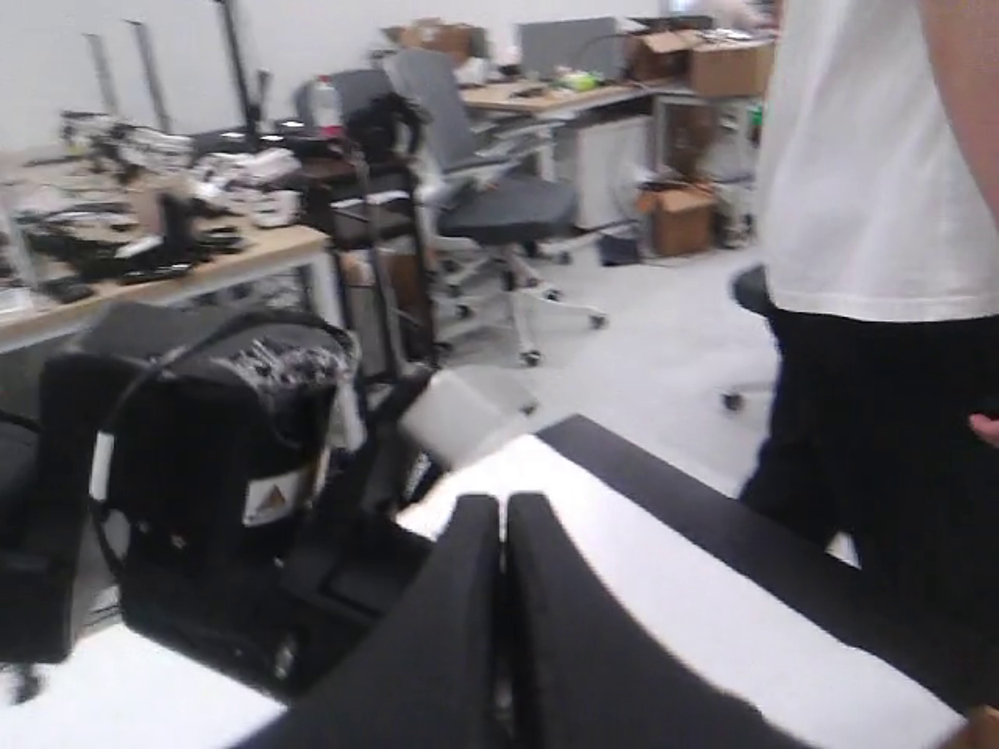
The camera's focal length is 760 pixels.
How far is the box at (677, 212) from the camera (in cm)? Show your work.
Actual size ≈ 28.4 cm
Edges: (674, 188), (684, 255)
Size in the image = √((684 - 674)² + (255 - 188)²) = 68 px
Depth = focal length × actual size / size in the image = 760 × 28.4 / 68 = 317.4 cm
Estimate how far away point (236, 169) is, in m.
1.827
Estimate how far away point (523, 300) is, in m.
2.808
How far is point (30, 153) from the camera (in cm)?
334.7
